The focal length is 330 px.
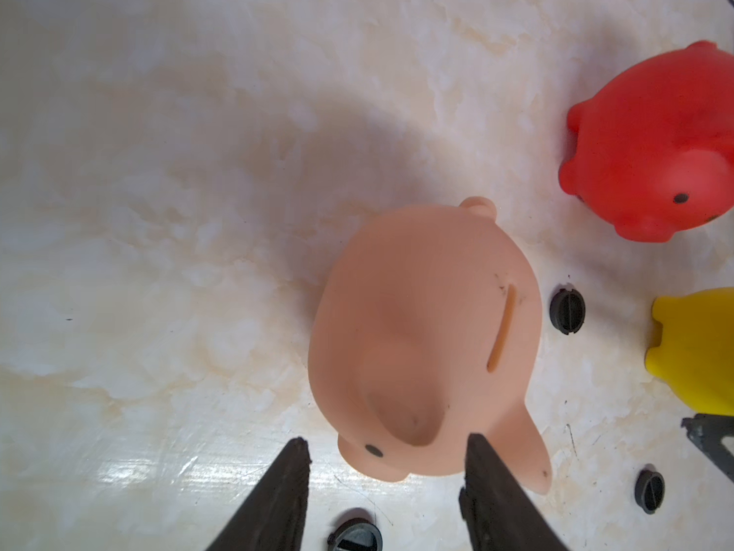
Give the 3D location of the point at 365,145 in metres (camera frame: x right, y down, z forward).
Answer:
(0.000, -0.076, 0.206)

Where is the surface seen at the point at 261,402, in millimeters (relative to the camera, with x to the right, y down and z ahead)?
(-58, 67, 190)

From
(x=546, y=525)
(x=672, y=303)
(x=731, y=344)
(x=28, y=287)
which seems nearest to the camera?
(x=546, y=525)

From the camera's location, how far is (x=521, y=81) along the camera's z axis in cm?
24.8

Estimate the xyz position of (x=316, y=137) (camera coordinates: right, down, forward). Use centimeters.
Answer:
(-2.9, -7.7, 19.6)

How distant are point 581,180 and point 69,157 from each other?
312 mm

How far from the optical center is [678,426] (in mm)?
333

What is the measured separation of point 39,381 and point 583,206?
1.209 feet

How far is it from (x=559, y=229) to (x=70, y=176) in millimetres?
315

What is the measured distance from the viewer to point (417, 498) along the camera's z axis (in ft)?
0.745

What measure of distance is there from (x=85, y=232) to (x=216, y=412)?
10.3 centimetres

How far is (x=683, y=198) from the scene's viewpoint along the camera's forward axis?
19.3 cm

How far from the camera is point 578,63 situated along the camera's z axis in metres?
0.269

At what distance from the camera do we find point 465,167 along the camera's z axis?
23.3 centimetres

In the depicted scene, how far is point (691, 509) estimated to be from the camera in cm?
34.6

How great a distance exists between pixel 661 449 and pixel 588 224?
0.782 ft

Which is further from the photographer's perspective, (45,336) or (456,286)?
(45,336)

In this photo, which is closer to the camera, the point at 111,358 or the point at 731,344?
the point at 111,358

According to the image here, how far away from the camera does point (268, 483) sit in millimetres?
78

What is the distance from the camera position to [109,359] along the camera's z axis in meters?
0.166

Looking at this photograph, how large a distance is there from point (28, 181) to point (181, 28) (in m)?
0.097

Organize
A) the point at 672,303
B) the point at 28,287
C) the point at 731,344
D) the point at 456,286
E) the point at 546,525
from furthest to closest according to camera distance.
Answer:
the point at 672,303 → the point at 731,344 → the point at 28,287 → the point at 456,286 → the point at 546,525

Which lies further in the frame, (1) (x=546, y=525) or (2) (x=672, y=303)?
(2) (x=672, y=303)
